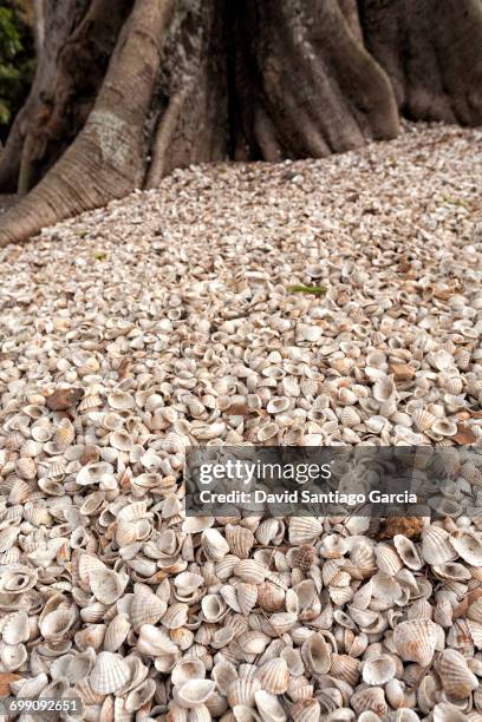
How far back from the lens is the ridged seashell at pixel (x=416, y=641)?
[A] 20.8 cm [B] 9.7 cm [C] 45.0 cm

[C]

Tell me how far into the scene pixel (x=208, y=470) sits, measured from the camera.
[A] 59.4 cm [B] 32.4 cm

[A]

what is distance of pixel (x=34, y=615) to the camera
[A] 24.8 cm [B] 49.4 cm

[B]

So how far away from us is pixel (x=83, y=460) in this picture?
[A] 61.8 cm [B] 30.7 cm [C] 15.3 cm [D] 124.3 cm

[A]

